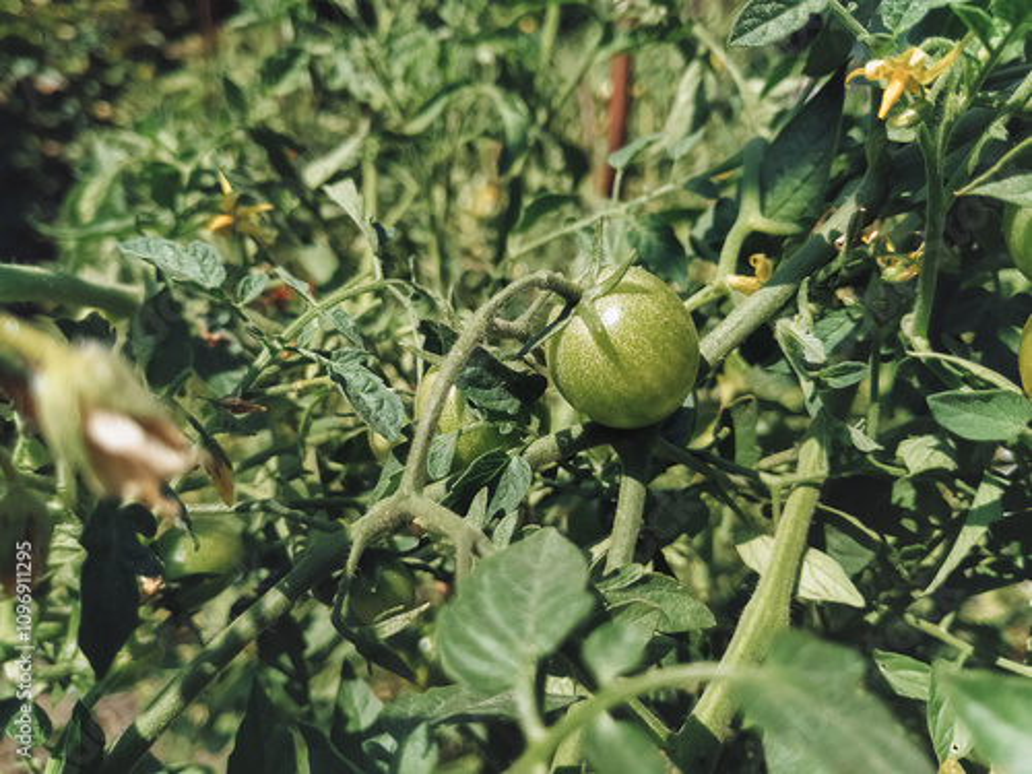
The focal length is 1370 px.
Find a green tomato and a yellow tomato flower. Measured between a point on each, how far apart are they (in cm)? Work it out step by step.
Green tomato: at (628, 353), depth ≈ 34.2 cm
Yellow tomato flower: at (907, 73), depth ≈ 33.0 cm
Gap in the image plane ≈ 9.4 cm
Depth gap = 34.2 - 33.0 = 1.2 cm
Distance = √(gap in the image plane² + depth gap²) = √(9.4² + 1.2²) = 9.5 cm
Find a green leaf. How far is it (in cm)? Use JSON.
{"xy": [455, 706], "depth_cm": 30.3}
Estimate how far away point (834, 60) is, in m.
0.389
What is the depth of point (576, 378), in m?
0.350
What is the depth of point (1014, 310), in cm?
40.5
